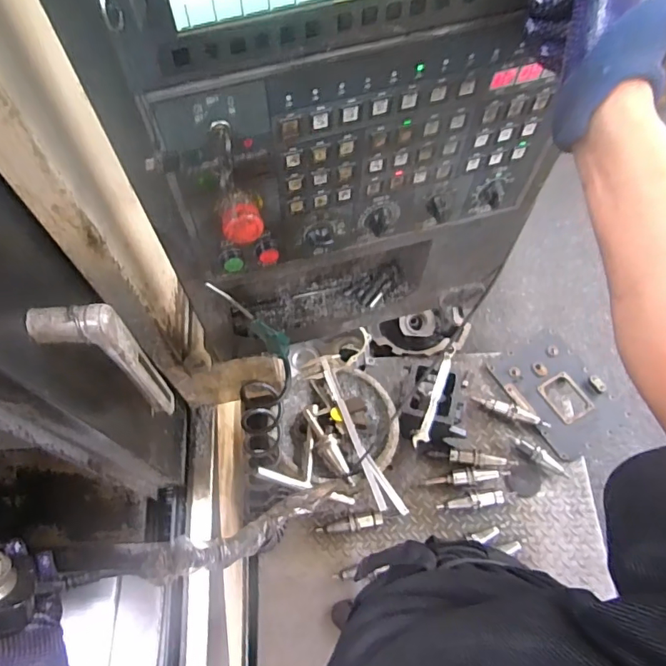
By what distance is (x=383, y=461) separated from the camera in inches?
42.45

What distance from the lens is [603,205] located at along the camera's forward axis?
0.38 meters

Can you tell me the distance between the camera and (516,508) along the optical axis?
1305 millimetres

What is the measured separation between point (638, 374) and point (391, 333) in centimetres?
122.3

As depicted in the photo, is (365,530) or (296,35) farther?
(365,530)

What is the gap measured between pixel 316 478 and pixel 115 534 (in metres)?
0.64

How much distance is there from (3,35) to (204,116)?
0.528ft

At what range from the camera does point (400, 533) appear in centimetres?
131.2

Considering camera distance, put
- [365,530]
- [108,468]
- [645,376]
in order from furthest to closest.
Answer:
[365,530] > [108,468] > [645,376]

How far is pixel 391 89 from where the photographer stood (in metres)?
0.43

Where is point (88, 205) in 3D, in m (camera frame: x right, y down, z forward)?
(-0.251, -0.126, 0.493)

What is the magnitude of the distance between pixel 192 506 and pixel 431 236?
0.65 m

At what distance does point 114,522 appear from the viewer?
1281 millimetres

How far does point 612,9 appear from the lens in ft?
1.13

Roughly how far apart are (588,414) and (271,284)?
110.8 centimetres

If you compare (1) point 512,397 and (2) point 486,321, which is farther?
(2) point 486,321

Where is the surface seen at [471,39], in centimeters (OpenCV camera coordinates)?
(10.8, -22.9, 41.9)

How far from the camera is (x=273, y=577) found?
4.103 feet

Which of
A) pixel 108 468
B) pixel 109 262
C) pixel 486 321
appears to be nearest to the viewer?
pixel 109 262

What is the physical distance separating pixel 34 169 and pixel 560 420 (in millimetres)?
1397

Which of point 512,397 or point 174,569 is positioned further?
point 512,397

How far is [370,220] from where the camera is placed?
0.57m

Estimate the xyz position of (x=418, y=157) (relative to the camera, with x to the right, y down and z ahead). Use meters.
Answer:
(0.083, -0.171, 0.513)
